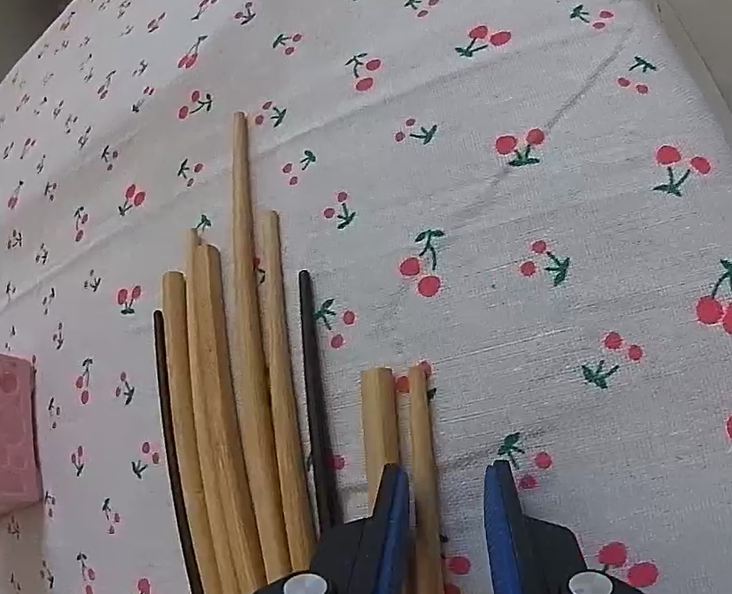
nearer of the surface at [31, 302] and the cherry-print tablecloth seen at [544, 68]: the cherry-print tablecloth seen at [544, 68]
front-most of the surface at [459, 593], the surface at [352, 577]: the surface at [352, 577]
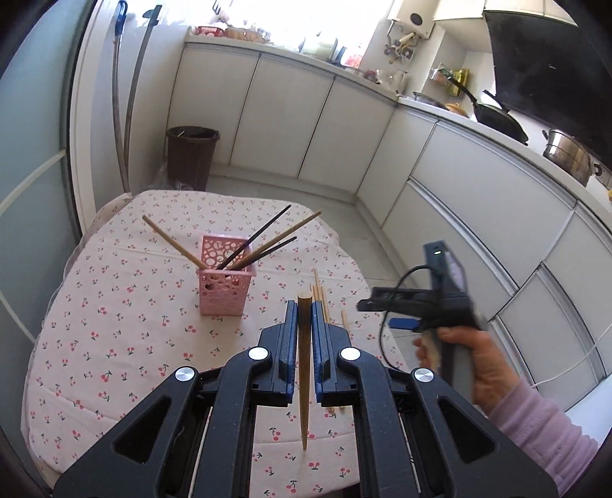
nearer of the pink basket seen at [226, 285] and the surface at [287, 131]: the pink basket seen at [226, 285]
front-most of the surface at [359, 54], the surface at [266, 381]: the surface at [266, 381]
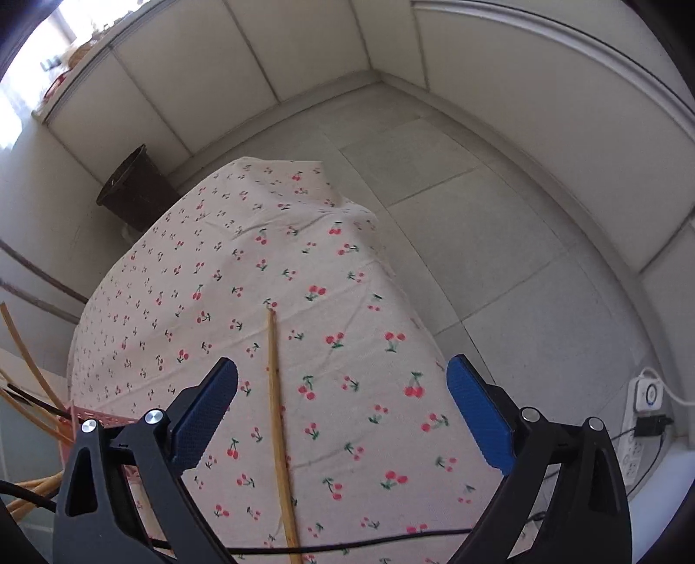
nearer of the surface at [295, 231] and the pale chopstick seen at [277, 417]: the pale chopstick seen at [277, 417]
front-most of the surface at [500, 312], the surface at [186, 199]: the surface at [186, 199]
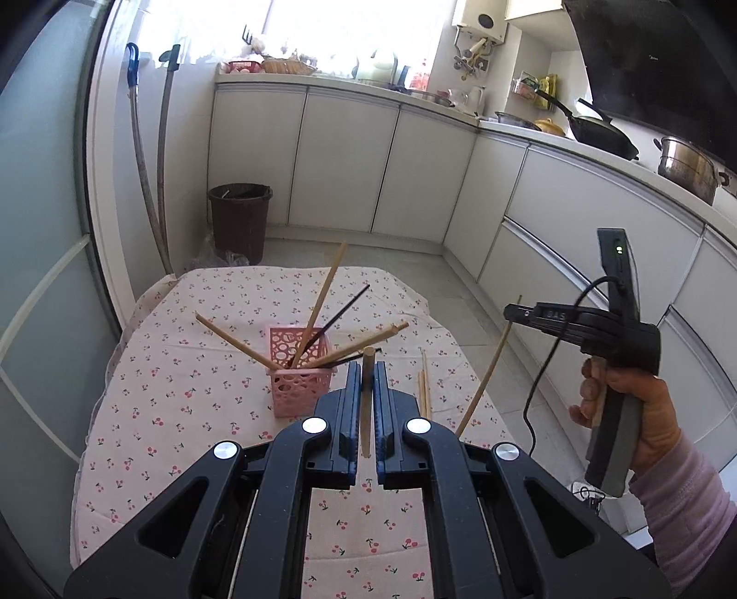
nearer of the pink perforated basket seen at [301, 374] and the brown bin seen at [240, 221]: the pink perforated basket
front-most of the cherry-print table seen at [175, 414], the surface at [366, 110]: the cherry-print table seen at [175, 414]
